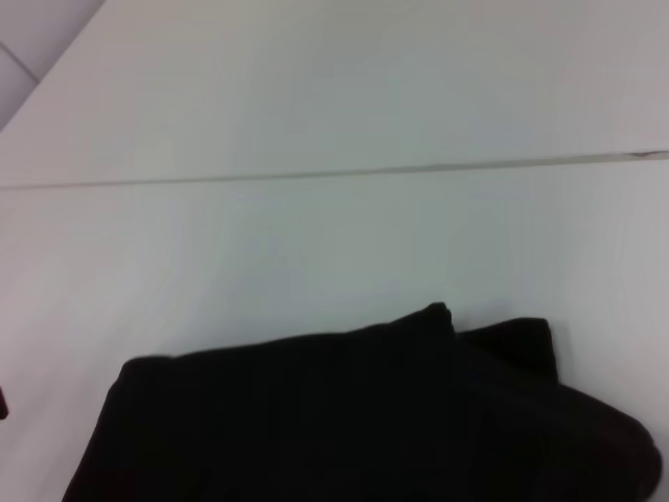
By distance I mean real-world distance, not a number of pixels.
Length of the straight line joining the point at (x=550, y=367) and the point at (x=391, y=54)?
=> 29.0cm.
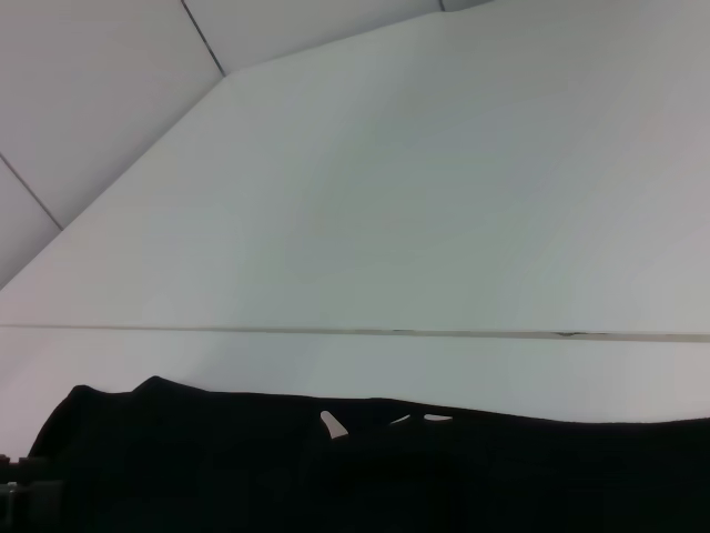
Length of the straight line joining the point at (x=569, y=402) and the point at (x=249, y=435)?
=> 19.9cm.
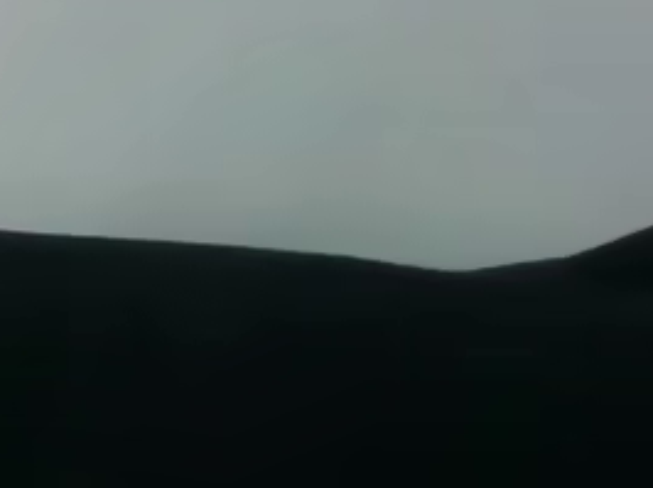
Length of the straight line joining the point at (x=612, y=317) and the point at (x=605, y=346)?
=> 0.6cm.
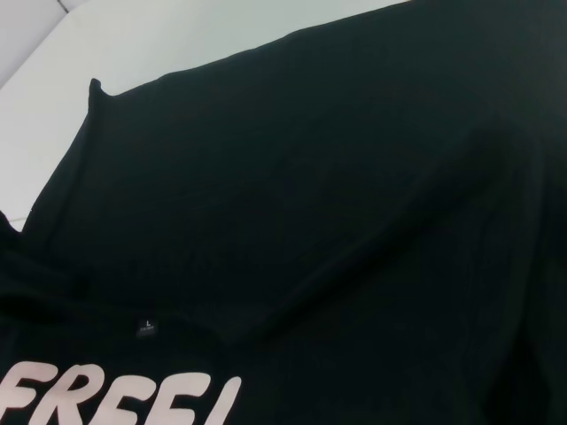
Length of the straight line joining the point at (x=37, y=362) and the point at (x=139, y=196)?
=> 16.5cm.
